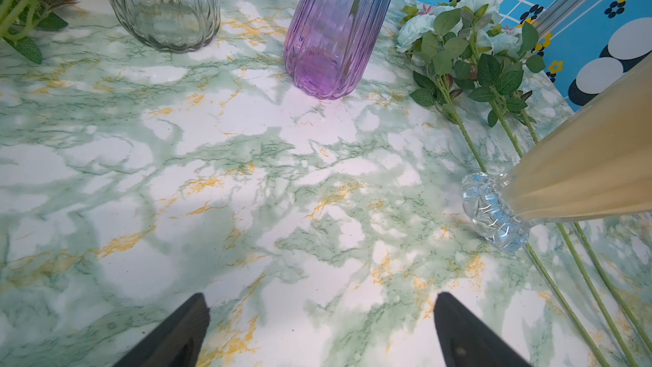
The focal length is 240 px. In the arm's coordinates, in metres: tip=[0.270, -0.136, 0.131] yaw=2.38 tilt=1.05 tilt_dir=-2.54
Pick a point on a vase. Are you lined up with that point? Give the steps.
Vase: pixel (577, 159)
Where the gripper would land if lowered vertically: (266, 316)
Gap right in the image ≈ 0.210 m
Gap up in the image ≈ 0.095 m
Image right, in the arm's axes = (cos(yaw), sin(yaw)) = (cos(2.38), sin(2.38)) = (-0.724, 0.690)
Image up, in the arm's axes = (-sin(yaw), cos(yaw)) = (-0.690, -0.724)
Move = gap right * image right + gap up * image up = 0.210 * (-0.724, 0.690) + 0.095 * (-0.690, -0.724) = (-0.218, 0.076) m
Goal = tip + move = (0.270, -0.136) + (-0.218, 0.076) = (0.052, -0.060) m
Distance to move = sqrt((-0.218)^2 + 0.076^2) = 0.231 m
Lined up (within 0.02 m)? 0.231 >= 0.02, so no
